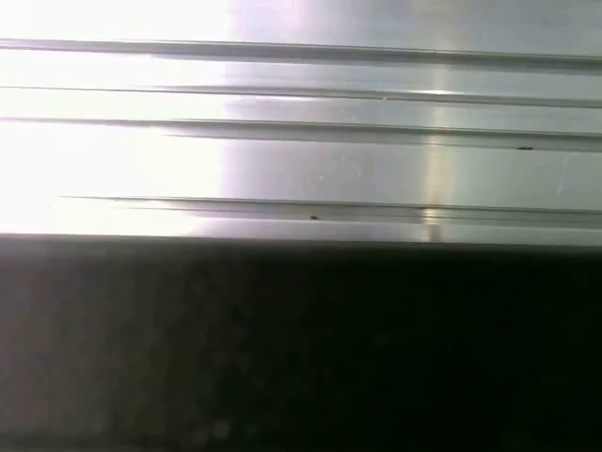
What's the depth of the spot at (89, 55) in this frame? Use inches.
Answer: 7 in
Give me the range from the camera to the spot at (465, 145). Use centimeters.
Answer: 19 cm
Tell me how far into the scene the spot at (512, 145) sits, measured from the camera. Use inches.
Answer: 7 in
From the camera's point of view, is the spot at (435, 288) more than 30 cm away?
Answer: no
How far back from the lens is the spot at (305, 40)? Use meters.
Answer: 0.19 m
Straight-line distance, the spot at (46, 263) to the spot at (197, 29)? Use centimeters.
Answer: 13 cm
